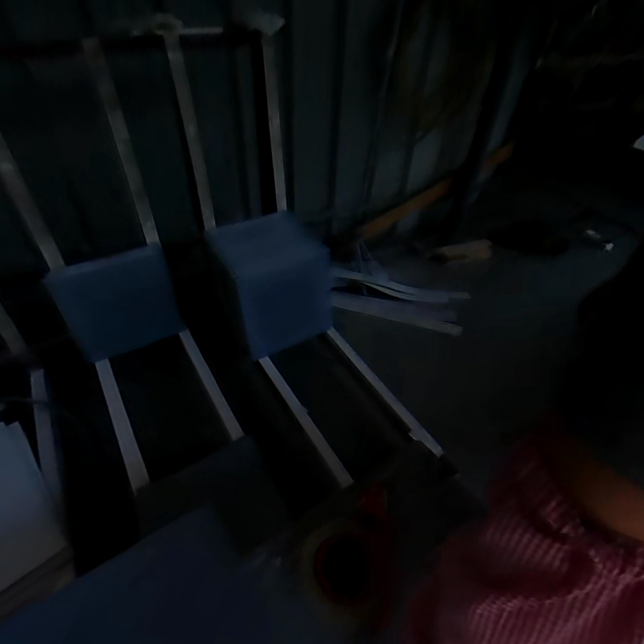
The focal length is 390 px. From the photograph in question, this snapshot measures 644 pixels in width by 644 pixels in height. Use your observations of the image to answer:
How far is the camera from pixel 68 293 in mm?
1161

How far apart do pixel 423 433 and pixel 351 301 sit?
2.493 feet

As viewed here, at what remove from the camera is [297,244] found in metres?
1.296

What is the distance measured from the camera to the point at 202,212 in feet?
4.344

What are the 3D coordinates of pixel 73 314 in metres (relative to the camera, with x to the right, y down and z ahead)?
(-0.753, -0.022, 1.193)

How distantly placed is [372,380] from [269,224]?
0.643m

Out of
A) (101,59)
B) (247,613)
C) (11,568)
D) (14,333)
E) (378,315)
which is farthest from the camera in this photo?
(378,315)

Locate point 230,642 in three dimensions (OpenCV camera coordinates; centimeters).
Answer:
(-9.7, 34.0, 41.8)

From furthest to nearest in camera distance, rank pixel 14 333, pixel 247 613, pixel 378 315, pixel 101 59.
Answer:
pixel 378 315 > pixel 14 333 > pixel 101 59 > pixel 247 613

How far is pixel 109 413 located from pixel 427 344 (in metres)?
1.276

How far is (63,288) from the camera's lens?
114.5 cm

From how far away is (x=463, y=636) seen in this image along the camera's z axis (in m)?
0.252

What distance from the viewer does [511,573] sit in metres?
0.215

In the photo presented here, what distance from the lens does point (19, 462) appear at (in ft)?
3.088

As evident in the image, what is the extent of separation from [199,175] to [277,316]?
51.4 centimetres

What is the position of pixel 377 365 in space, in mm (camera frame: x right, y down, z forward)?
(249, 199, 1785)

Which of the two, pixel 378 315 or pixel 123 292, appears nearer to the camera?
pixel 123 292

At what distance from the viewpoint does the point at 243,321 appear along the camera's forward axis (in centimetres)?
136.5

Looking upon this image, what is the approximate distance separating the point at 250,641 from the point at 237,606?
3.5cm

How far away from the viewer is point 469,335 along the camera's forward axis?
1.764m

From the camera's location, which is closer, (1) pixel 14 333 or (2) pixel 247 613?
(2) pixel 247 613

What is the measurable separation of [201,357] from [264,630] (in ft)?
3.275

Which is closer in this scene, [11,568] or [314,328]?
[11,568]
